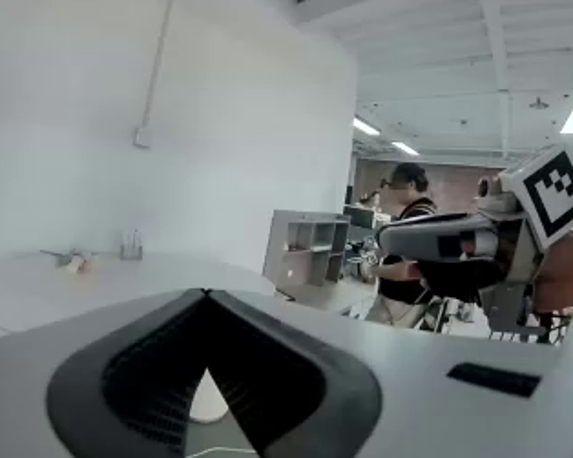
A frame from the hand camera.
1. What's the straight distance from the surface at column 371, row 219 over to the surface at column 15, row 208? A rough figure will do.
It's about 172 in.
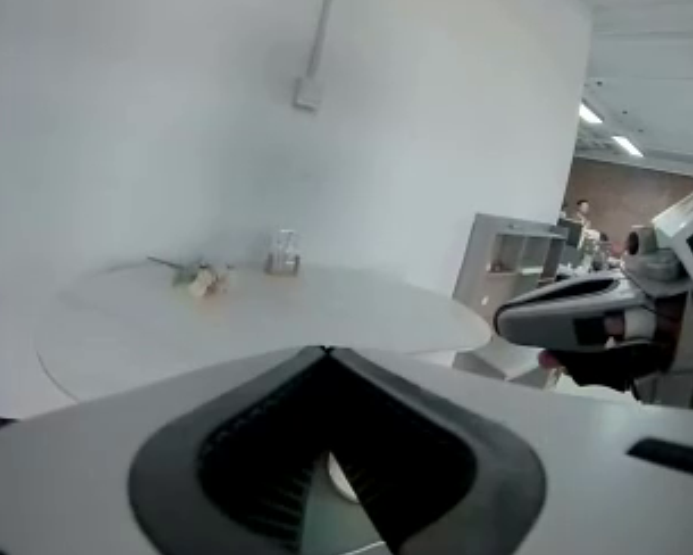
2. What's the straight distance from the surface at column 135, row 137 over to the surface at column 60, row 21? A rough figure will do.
It's about 15 in.
